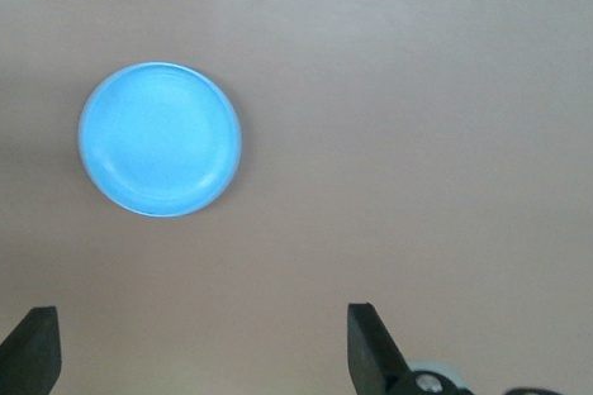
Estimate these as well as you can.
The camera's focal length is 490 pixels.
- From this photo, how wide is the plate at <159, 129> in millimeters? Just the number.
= 201
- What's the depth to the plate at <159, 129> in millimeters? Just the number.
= 630
